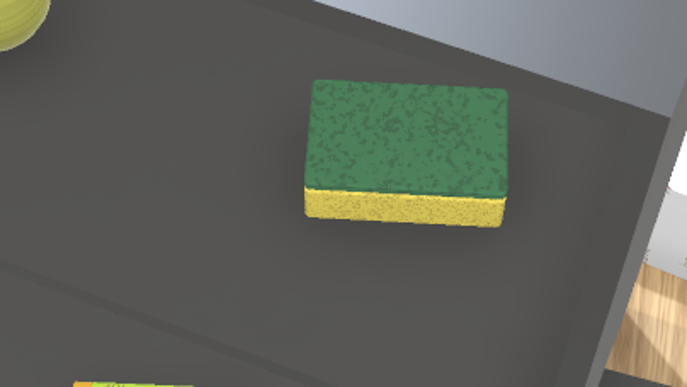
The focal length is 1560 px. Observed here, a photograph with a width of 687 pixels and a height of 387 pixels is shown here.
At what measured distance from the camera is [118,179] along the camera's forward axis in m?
0.77

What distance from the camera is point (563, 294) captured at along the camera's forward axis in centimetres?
73.7

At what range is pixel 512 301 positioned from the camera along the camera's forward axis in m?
0.73

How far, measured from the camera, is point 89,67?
0.81m

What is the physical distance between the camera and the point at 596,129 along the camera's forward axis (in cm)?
78.9
